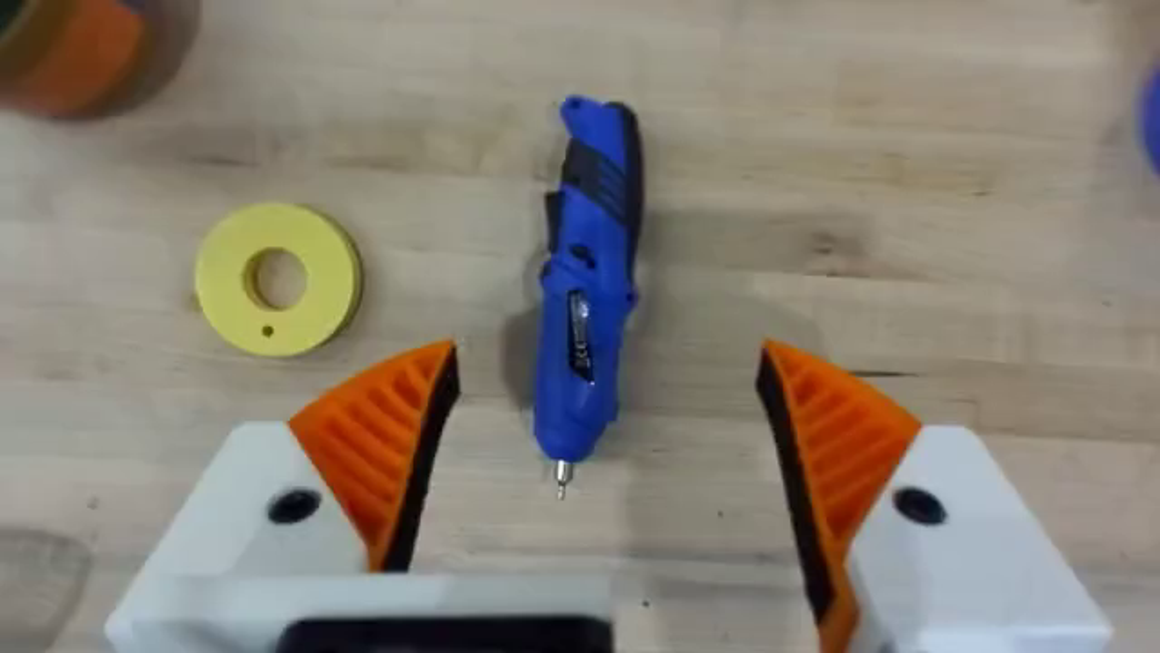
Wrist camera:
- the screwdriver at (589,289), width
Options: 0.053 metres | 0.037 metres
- 0.053 metres
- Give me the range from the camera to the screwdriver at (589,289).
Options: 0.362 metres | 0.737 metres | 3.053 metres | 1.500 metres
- 0.362 metres
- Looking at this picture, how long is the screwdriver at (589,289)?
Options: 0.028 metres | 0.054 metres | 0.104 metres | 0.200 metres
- 0.200 metres
